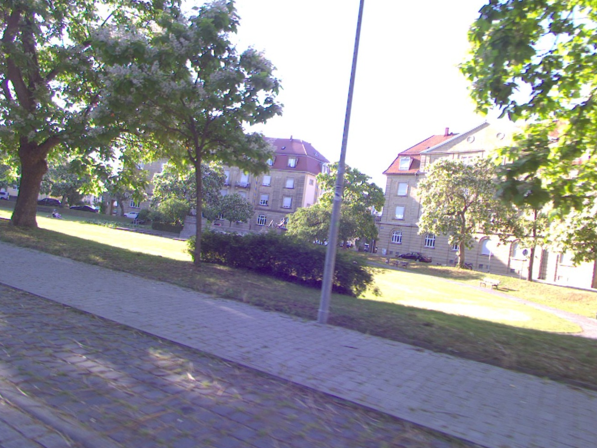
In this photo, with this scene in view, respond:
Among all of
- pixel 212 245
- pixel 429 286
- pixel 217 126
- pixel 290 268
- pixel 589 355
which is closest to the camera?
pixel 589 355

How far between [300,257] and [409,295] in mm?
11996

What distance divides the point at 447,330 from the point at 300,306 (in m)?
2.55

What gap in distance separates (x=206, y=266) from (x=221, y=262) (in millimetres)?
1889

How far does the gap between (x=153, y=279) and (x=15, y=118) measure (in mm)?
6700

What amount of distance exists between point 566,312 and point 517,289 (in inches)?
454

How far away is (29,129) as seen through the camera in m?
12.7

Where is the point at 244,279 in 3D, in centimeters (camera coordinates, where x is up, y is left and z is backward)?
(-121, 123, -1010)

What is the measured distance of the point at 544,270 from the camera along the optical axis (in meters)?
56.0

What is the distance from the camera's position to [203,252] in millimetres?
13117

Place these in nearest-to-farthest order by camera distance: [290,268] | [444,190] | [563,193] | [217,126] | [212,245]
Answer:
[563,193]
[290,268]
[217,126]
[212,245]
[444,190]

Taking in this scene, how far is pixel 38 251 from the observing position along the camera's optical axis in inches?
477

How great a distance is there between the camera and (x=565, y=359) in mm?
5943

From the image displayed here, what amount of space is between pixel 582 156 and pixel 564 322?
1197cm

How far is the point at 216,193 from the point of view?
3153 inches

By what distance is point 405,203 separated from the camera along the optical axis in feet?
253

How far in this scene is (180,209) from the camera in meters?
65.6

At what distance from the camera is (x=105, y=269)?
34.1 feet

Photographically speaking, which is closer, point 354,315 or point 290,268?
point 354,315

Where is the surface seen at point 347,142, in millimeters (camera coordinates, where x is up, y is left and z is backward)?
(1282, -803, -7265)

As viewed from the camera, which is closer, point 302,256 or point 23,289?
point 23,289

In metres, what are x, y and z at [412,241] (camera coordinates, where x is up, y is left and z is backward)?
(-2.82, -19.34, -74.89)

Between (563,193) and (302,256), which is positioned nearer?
(563,193)
